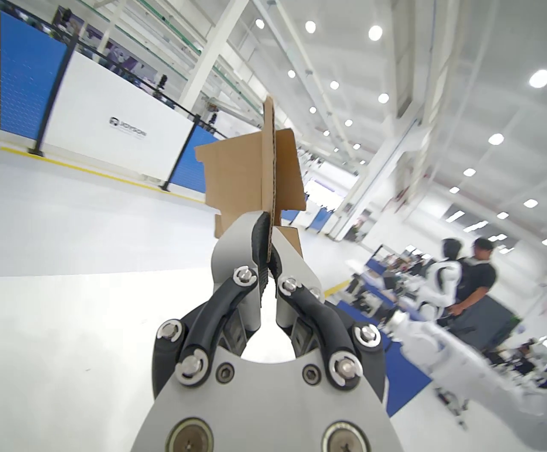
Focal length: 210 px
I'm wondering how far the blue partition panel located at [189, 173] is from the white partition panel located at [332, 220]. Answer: Approximately 4695 mm.
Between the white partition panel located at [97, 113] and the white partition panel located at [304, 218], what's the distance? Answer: Roughly 5203 mm in a straight line.
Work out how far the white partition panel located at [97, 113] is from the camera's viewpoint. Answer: I'd estimate 1972 mm.
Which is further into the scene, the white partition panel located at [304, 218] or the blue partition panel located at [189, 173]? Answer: The white partition panel, I'd say.
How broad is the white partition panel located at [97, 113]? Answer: About 888 mm.
